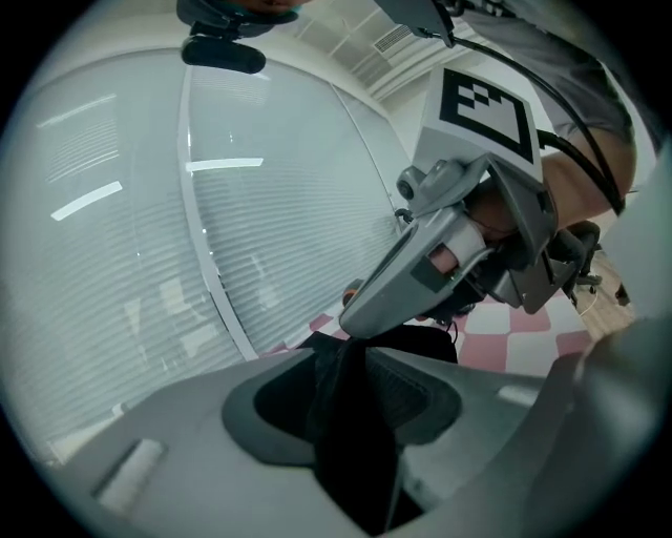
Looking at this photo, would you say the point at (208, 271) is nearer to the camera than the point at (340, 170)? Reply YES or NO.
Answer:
YES
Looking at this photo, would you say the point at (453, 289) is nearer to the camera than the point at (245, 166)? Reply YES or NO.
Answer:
YES
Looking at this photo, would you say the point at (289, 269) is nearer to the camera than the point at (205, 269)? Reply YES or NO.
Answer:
NO
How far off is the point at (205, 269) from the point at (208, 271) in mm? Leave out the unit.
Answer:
9
